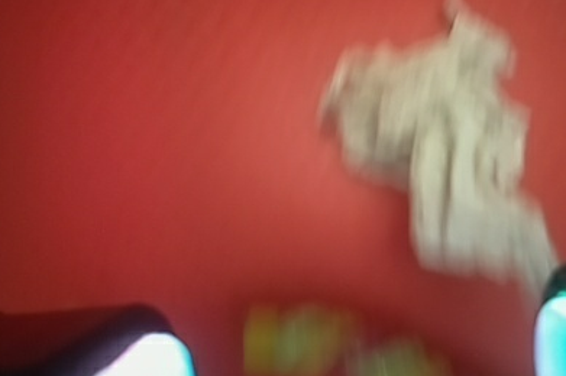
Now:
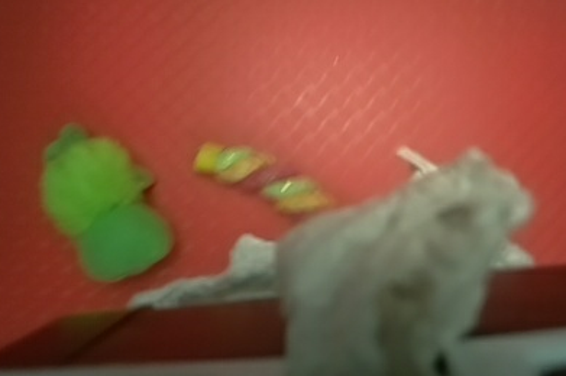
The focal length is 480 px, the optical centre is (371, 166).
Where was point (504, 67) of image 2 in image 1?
out of view
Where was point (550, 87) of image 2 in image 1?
out of view
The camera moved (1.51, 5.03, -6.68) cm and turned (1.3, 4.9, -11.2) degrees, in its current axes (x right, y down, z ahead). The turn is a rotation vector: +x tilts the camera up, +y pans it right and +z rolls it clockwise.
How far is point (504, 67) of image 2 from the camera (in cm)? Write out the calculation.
In image 1: out of view, so can't triangulate
Depth ≈ 24.4 cm
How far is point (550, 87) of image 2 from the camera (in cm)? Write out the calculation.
In image 1: out of view, so can't triangulate
Depth ≈ 24.7 cm
